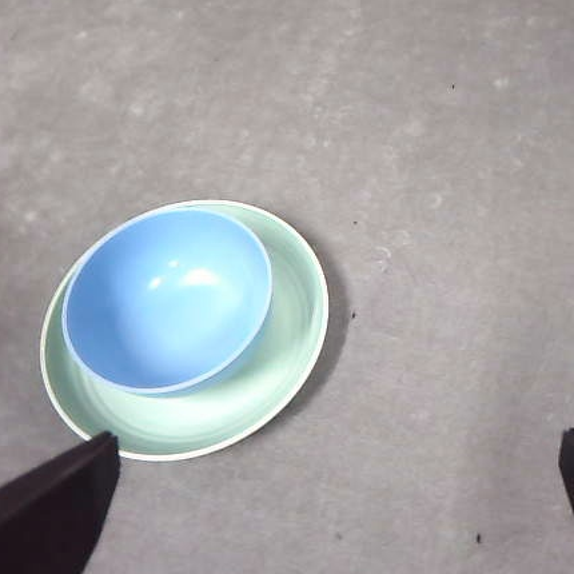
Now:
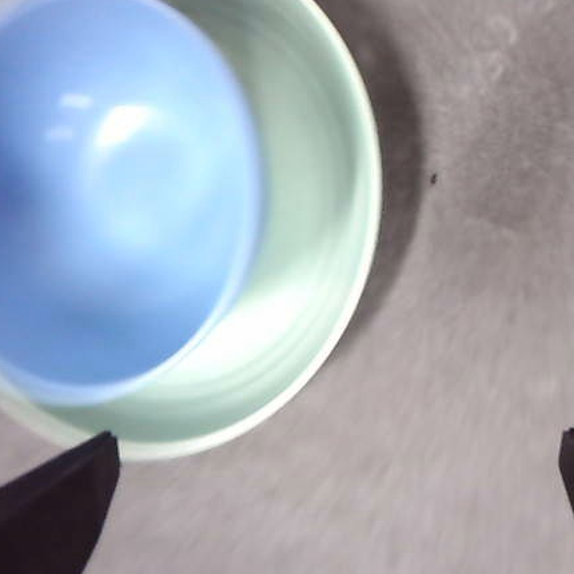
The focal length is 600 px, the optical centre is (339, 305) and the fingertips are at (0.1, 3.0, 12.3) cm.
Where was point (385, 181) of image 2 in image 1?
[329, 312]
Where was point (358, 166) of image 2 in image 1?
[315, 303]
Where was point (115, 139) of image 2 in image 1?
[183, 290]
